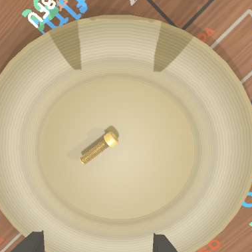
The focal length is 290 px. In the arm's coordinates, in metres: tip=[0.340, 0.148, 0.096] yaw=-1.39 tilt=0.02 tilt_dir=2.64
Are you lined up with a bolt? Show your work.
Bolt: pixel (100, 147)
Spot straight below the gripper: (112, 143)
Offset right in the picture ≈ -0.011 m
Offset up in the picture ≈ -0.004 m
Picture right, in the arm's axes = (cos(yaw), sin(yaw)) = (cos(-1.39), sin(-1.39)) = (0.180, -0.984)
Picture up, in the arm's axes = (-sin(yaw), cos(yaw)) = (0.984, 0.180)
Move = offset right × picture right + offset up × picture up = -0.011 × (0.180, -0.984) + (-0.004) × (0.984, 0.180) = (-0.006, 0.010) m
Goal = tip + move = (0.340, 0.148) + (-0.006, 0.010) = (0.334, 0.158) m
Distance to move = √((-0.006)² + 0.010²) = 0.012 m
Lined up (within 0.02 m)? 0.012 < 0.02, so yes
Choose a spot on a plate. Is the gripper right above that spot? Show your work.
Plate: pixel (155, 157)
Spot straight below the gripper: (112, 143)
Offset right in the picture ≈ 0.040 m
Offset up in the picture ≈ -0.017 m
Picture right, in the arm's axes = (cos(yaw), sin(yaw)) = (cos(-1.39), sin(-1.39)) = (0.180, -0.984)
Picture up, in the arm's axes = (-sin(yaw), cos(yaw)) = (0.984, 0.180)
Move = offset right × picture right + offset up × picture up = 0.040 × (0.180, -0.984) + (-0.017) × (0.984, 0.180) = (-0.010, -0.042) m
Goal = tip + move = (0.340, 0.148) + (-0.010, -0.042) = (0.330, 0.106) m
Distance to move = √((-0.010)² + (-0.042)²) = 0.043 m
Lined up (within 0.02 m)? 0.043 ≥ 0.02, so no
